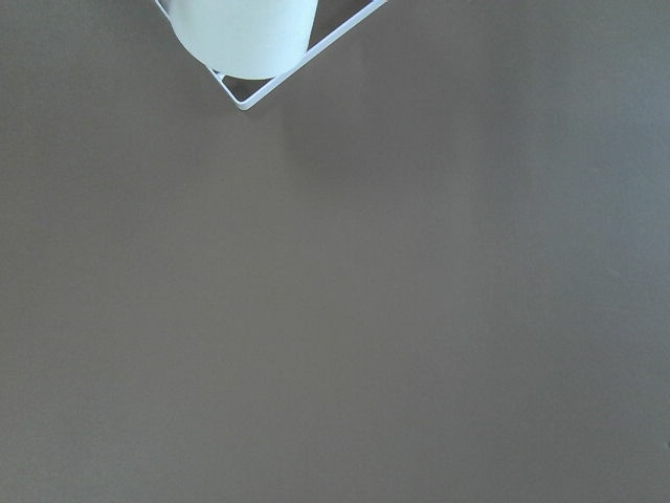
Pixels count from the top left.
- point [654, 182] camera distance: 37.1 centimetres
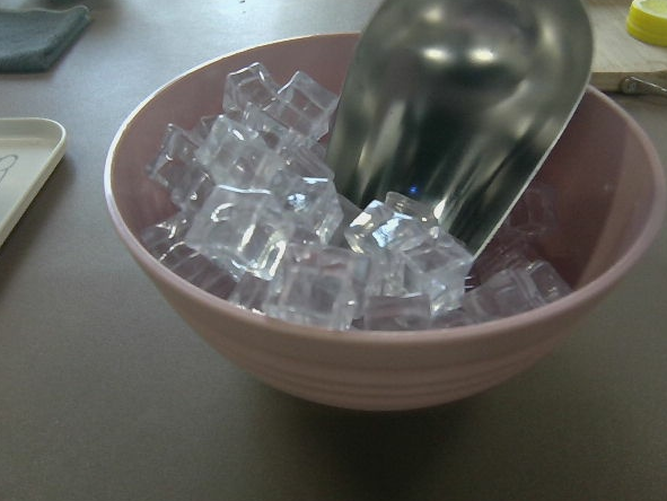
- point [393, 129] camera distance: 22.5 centimetres
